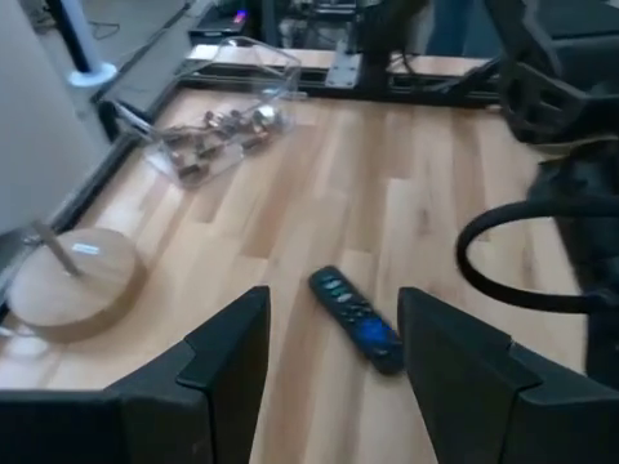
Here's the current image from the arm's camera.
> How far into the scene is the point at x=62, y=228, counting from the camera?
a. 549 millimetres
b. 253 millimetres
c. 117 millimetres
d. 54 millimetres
a
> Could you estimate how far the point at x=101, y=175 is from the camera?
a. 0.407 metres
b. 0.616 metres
b
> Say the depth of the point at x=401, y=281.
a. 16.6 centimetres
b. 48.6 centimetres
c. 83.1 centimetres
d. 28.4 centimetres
b
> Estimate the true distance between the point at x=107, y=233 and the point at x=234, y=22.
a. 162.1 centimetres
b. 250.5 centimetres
a
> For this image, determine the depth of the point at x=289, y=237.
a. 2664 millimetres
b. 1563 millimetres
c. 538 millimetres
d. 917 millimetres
c
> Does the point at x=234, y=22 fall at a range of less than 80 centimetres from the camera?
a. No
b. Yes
a
